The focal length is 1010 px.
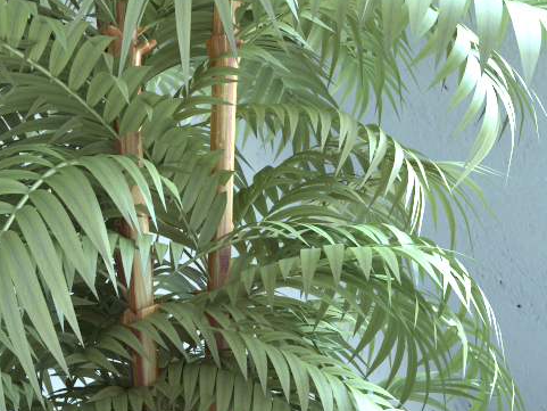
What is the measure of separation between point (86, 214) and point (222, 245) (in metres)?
0.26

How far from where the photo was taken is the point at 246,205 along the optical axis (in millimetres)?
1083

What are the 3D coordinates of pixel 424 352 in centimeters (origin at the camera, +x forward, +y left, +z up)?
(100, -15, -14)

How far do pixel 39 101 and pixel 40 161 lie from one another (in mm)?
111

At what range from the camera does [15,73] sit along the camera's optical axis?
2.74ft

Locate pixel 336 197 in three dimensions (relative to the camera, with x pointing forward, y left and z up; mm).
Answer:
(1130, -69, 9)

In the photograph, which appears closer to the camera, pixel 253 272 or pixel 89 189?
pixel 89 189

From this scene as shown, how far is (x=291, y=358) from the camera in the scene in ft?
2.80

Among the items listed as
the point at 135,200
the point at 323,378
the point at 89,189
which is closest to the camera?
the point at 89,189

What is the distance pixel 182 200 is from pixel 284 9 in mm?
203

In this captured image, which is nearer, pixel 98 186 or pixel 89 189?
pixel 89 189

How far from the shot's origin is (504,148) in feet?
6.47

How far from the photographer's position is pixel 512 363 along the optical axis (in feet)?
8.02

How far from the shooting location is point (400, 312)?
3.15 feet

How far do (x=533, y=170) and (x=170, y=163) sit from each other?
1.18 metres

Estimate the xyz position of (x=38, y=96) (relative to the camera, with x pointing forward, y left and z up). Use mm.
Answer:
(872, 206, 95)

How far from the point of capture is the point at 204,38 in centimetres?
102

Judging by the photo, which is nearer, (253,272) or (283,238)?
(253,272)

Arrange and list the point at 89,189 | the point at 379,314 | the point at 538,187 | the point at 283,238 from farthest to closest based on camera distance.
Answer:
the point at 538,187
the point at 379,314
the point at 283,238
the point at 89,189

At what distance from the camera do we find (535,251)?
6.94 feet

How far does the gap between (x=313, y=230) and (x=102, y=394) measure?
0.25 meters

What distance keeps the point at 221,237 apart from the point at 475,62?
0.95ft

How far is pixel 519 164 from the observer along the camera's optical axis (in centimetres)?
197
